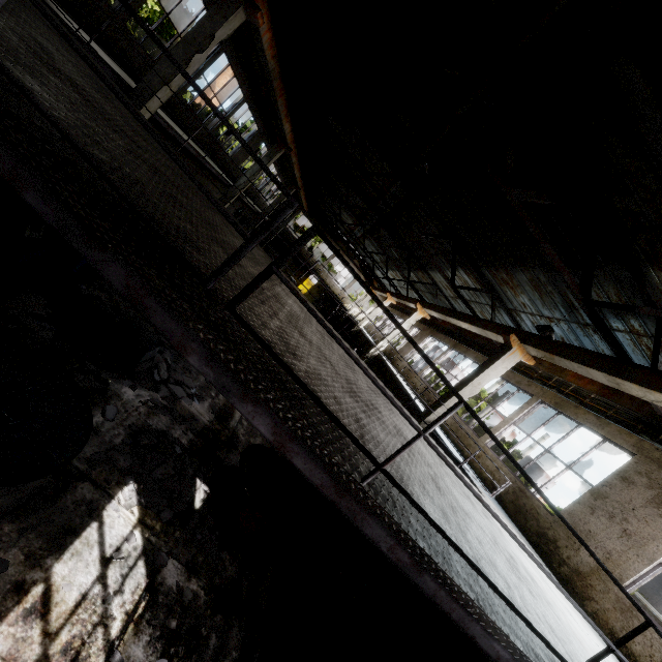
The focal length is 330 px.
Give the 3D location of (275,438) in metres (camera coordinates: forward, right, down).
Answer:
(1.72, -0.29, 0.56)

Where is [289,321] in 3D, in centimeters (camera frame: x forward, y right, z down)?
(324, -41, -10)

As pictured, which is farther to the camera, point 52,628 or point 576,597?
point 576,597

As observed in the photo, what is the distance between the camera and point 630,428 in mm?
8969

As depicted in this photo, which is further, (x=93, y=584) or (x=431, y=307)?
(x=431, y=307)

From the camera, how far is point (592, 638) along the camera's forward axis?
509 centimetres

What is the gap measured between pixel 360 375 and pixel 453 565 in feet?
9.46

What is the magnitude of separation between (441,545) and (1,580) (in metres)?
4.54

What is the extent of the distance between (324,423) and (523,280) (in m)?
11.7

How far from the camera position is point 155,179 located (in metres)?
2.84

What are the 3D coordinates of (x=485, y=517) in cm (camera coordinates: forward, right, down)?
(494, 231, 279)

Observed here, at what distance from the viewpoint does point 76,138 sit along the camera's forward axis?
6.16ft

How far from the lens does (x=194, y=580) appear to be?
5.15 m

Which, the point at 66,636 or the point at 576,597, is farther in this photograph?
the point at 576,597

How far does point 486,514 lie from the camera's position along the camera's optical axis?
5348mm

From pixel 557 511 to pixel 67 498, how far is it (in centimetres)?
568

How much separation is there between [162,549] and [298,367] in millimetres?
4797

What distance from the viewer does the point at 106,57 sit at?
27.6 ft

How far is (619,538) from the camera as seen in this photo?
738 centimetres

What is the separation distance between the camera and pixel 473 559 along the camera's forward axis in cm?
249

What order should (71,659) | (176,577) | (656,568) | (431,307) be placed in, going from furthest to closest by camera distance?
(431,307) → (656,568) → (176,577) → (71,659)

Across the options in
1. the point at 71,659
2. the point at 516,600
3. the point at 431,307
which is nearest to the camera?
the point at 516,600

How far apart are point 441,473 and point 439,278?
16722mm
